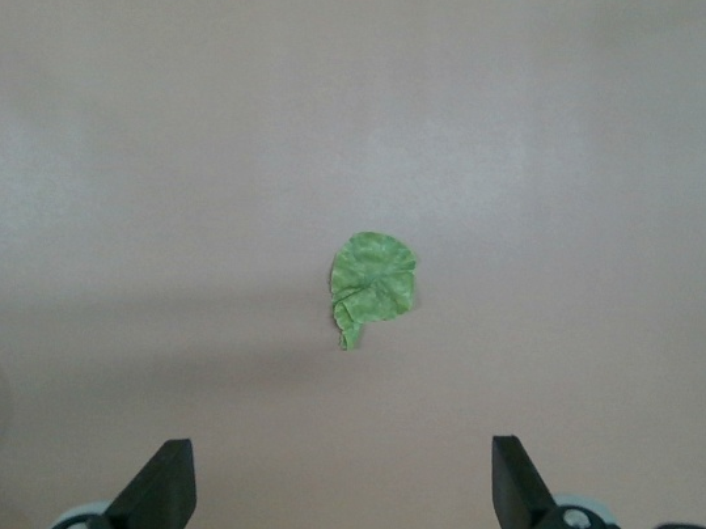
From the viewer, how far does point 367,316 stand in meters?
0.628

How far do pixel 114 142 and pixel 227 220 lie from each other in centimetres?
16.4

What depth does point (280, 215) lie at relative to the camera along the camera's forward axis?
62.3 centimetres

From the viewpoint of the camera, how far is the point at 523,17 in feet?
1.982

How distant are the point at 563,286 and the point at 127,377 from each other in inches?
21.87

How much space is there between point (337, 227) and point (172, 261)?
20.6 centimetres

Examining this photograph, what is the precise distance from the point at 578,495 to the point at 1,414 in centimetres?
73.5

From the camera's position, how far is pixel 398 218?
2.041ft

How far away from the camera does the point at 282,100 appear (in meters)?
0.614

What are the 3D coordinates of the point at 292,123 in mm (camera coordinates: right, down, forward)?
(-72, -171, 616)

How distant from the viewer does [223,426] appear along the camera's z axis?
0.642 meters

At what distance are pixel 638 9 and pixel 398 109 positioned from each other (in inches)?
12.71

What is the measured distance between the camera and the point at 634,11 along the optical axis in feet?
1.974

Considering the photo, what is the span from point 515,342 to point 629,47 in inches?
15.48

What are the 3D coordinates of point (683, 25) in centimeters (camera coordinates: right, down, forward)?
(41.0, -29.8, 60.2)

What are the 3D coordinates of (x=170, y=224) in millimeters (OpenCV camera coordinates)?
(-221, -49, 626)

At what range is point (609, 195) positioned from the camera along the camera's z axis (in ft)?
2.025

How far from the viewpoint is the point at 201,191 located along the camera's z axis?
623mm
